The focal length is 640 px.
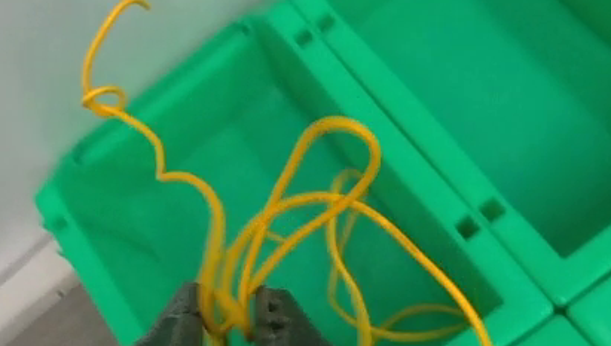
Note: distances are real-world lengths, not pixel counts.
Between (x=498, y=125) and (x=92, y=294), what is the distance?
188 millimetres

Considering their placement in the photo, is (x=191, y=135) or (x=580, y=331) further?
(x=191, y=135)

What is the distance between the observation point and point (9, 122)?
253mm

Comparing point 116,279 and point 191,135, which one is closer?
point 116,279

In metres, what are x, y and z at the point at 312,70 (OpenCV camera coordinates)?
(0.002, -0.036, 0.232)

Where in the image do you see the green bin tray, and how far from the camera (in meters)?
(527, 98), 0.297 meters

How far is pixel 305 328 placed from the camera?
11.1 centimetres

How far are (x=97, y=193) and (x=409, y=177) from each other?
138mm

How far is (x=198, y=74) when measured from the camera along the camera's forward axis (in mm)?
279

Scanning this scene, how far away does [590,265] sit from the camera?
0.198 m

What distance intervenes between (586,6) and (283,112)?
0.140m

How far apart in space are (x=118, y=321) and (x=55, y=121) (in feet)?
0.331

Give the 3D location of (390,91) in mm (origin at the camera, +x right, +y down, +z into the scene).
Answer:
(28, -28, 226)

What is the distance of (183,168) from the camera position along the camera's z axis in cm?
31.1

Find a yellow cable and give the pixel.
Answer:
(317, 198)

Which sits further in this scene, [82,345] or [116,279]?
[82,345]

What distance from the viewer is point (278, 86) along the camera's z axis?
31.4cm

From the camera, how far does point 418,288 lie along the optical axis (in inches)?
10.94

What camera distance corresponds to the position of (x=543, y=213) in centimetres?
28.0
